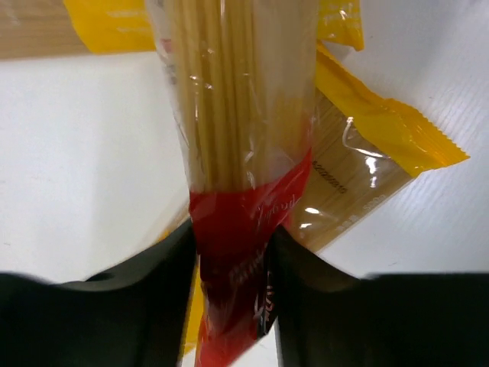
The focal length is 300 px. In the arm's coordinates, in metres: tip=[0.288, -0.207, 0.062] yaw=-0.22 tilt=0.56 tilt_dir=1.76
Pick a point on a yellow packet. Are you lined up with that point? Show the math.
Yellow packet: pixel (340, 21)
Where the gripper would land: (232, 219)
Gap right in the picture ≈ 0.043 m
Gap up in the picture ≈ 0.091 m
Picture right, in the arm's axes = (cos(yaw), sin(yaw)) = (cos(-0.22), sin(-0.22)) = (0.976, -0.218)
Picture up, in the arm's axes = (-sin(yaw), cos(yaw)) = (0.218, 0.976)
Move = gap right × picture right + gap up × picture up = 0.043 × (0.976, -0.218) + 0.091 × (0.218, 0.976) = (0.062, 0.079) m
Target = tip + move = (0.288, -0.207) + (0.062, 0.079) = (0.350, -0.128) m
Length of the move = √(0.062² + 0.079²) = 0.100 m
Lined up (within 0.02 m)? 0.100 ≥ 0.02, so no
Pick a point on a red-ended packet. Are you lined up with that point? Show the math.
Red-ended packet: pixel (238, 57)
Where the gripper would land: (232, 219)
Gap right in the picture ≈ 0.008 m
Gap up in the picture ≈ 0.075 m
Picture right, in the arm's axes = (cos(yaw), sin(yaw)) = (cos(-0.22), sin(-0.22)) = (0.976, -0.218)
Picture up, in the arm's axes = (-sin(yaw), cos(yaw)) = (0.218, 0.976)
Move = gap right × picture right + gap up × picture up = 0.008 × (0.976, -0.218) + 0.075 × (0.218, 0.976) = (0.024, 0.071) m
Target = tip + move = (0.288, -0.207) + (0.024, 0.071) = (0.312, -0.136) m
Length of the move = √(0.024² + 0.071²) = 0.075 m
Lined up (within 0.02 m)? 0.075 ≥ 0.02, so no
